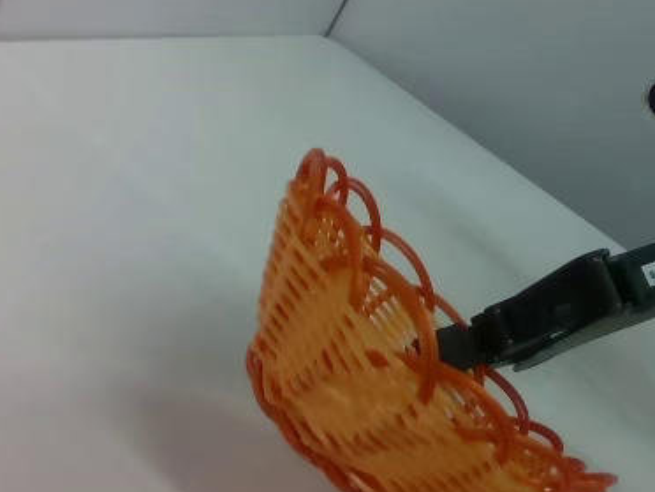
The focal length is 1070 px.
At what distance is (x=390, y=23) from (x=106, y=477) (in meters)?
0.62

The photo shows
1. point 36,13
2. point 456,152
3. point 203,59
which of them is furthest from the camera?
point 456,152

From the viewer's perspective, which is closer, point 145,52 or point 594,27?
point 145,52

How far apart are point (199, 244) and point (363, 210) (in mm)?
156

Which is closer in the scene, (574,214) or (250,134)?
(250,134)

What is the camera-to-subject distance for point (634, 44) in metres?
0.83

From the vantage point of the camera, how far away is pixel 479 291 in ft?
2.03

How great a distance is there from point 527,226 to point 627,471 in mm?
267

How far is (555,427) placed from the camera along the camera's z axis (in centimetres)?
52.4

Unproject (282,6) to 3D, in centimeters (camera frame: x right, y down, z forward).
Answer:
(-3.3, -17.7, 80.9)

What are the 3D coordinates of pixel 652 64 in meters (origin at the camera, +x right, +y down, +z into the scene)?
(0.252, -0.140, 0.834)

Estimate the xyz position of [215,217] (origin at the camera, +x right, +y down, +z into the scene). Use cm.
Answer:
(-5.4, -1.4, 52.7)

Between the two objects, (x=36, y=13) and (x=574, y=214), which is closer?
(x=36, y=13)

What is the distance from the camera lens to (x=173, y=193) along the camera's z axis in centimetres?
52.5

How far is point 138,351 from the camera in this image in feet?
1.33

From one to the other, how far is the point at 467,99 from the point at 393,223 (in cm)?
28.6

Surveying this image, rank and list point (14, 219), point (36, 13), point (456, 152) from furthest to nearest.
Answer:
1. point (456, 152)
2. point (36, 13)
3. point (14, 219)

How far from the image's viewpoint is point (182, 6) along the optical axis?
2.277 ft

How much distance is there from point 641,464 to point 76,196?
0.31m

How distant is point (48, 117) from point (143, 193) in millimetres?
61

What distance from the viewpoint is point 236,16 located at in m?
0.76

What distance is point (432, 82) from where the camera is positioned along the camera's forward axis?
89.7 cm

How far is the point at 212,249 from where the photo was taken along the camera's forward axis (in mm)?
498
